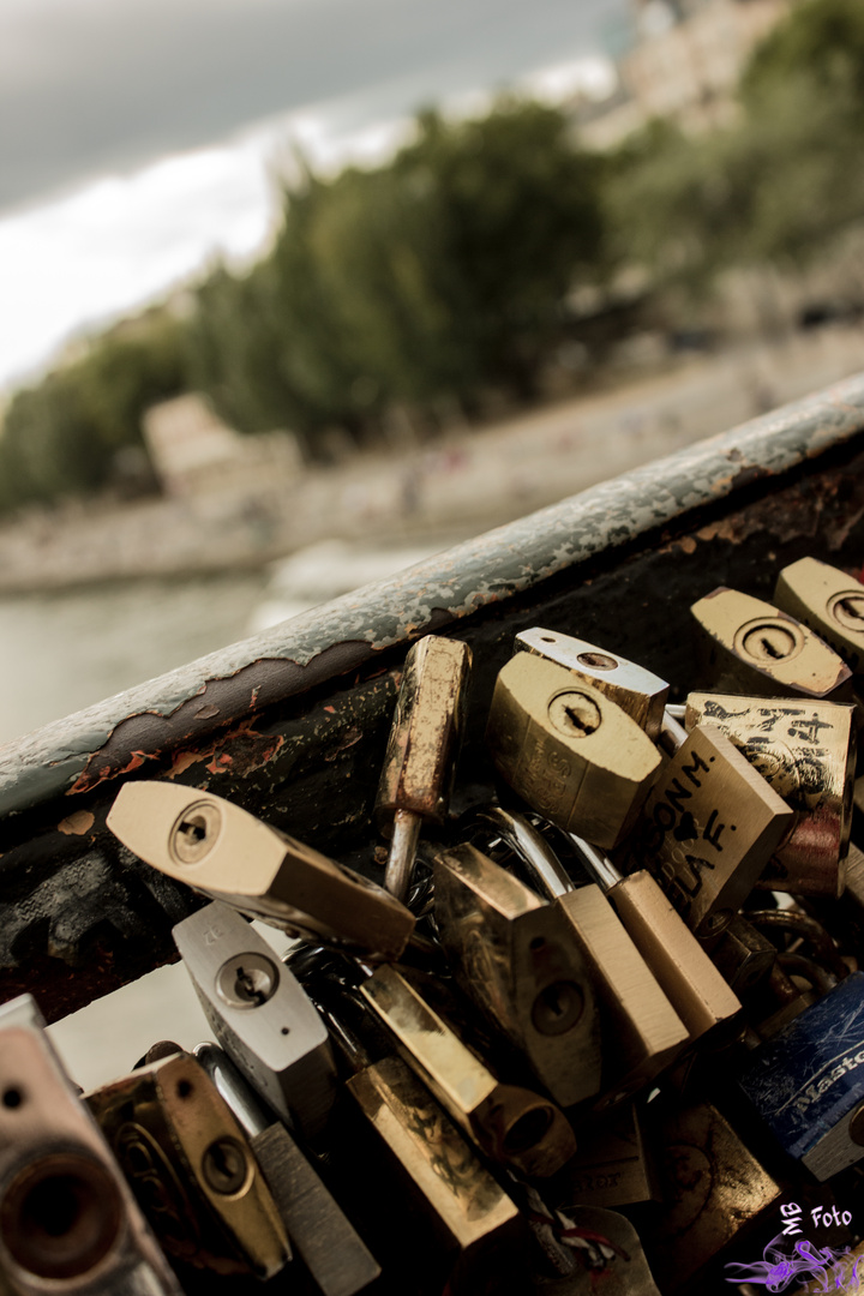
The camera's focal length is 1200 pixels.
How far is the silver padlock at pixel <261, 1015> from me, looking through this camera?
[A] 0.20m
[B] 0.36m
A
